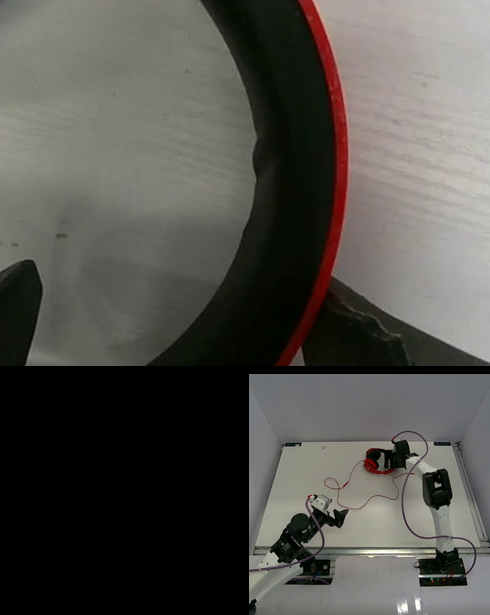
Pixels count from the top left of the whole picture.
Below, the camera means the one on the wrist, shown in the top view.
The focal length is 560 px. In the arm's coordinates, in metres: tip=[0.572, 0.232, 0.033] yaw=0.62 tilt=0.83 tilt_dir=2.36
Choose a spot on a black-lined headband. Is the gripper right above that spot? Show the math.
Black-lined headband: pixel (289, 153)
Spot straight below the gripper: (172, 274)
Gap right in the picture ≈ 0.031 m
Gap up in the picture ≈ 0.033 m
Picture right, in the arm's axes = (cos(yaw), sin(yaw)) = (cos(0.62), sin(0.62)) = (0.814, 0.581)
Picture up, in the arm's axes = (-sin(yaw), cos(yaw)) = (-0.581, 0.814)
Move = gap right · picture right + gap up · picture up = 0.031 · (0.814, 0.581) + 0.033 · (-0.581, 0.814) = (0.006, 0.045) m
Target = tip + move = (0.572, 0.232) + (0.006, 0.045) = (0.578, 0.277) m
Length of the move = √(0.006² + 0.045²) = 0.045 m
Lined up (within 0.02 m)? 0.045 ≥ 0.02, so no
